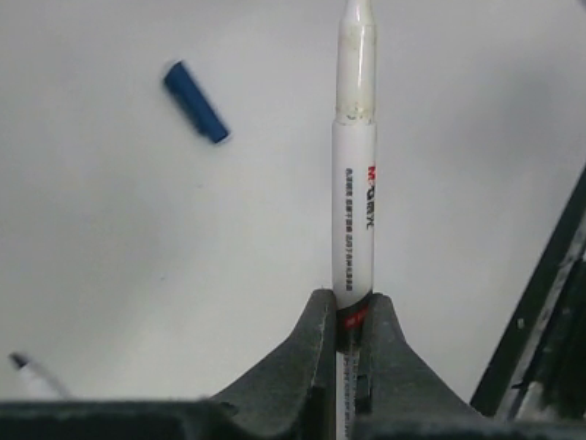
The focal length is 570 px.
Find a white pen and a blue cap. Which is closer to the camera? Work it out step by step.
White pen: at (355, 123), depth ≈ 12.5 cm
Blue cap: at (180, 82), depth ≈ 27.5 cm
Compare the depths: 12.5 < 27.5
Closer to the camera: white pen
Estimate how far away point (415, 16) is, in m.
0.395
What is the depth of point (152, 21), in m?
0.284
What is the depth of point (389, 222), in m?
0.337
